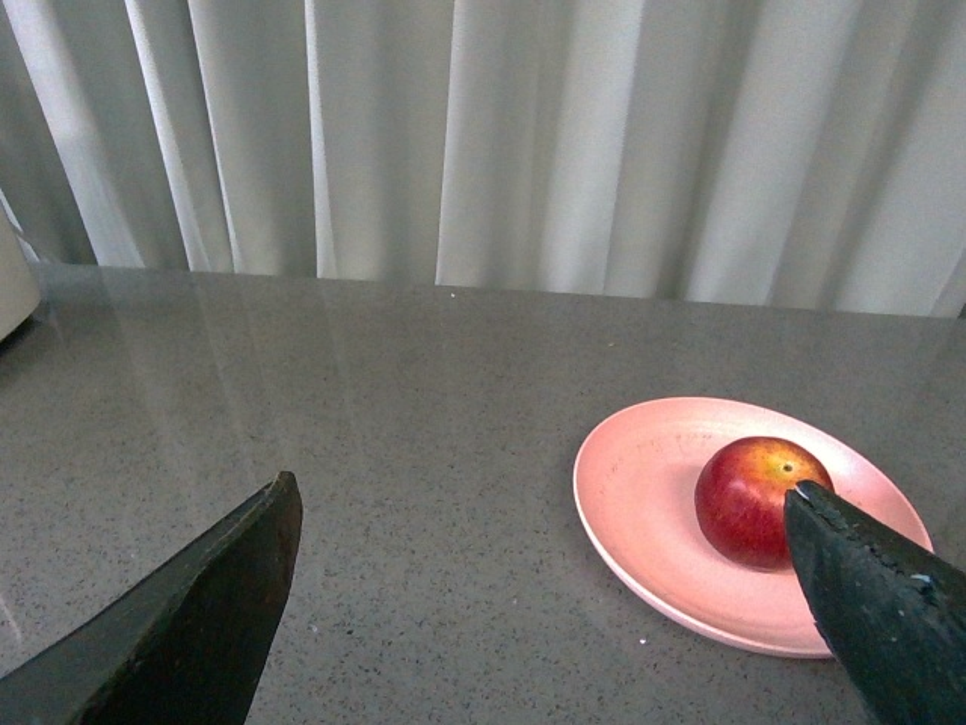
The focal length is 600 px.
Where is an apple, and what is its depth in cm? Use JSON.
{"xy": [747, 497], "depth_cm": 35.4}
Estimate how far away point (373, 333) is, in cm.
64.6
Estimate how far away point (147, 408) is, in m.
0.527
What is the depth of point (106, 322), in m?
0.664
